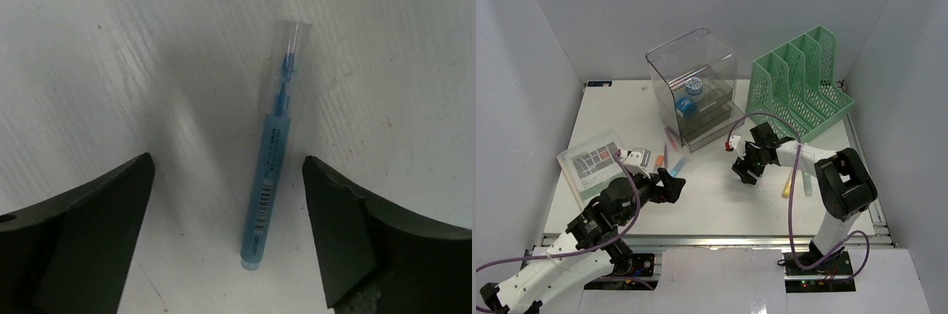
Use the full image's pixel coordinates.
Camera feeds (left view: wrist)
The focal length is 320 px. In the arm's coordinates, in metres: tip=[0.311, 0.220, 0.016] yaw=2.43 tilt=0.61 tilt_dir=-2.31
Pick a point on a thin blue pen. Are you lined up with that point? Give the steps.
Thin blue pen: pixel (272, 171)
Going straight down, the gripper lands at: (227, 160)
Error right in the image ≈ 0.020 m
Error up in the image ≈ -0.002 m
Image right, in the arm's axes = (cos(yaw), sin(yaw)) = (cos(2.43), sin(2.43)) = (-0.757, 0.653)
Image up, in the arm's axes = (-sin(yaw), cos(yaw)) = (-0.653, -0.757)
Move = error right × image right + error up × image up = 0.020 × (-0.757, 0.653) + (-0.002) × (-0.653, -0.757) = (-0.014, 0.015) m
New position = tip + move = (0.311, 0.220) + (-0.014, 0.015) = (0.297, 0.235) m
Distance to move = √((-0.014)² + 0.015²) = 0.021 m
Lined up (within 0.02 m)? 0.021 ≥ 0.02, so no
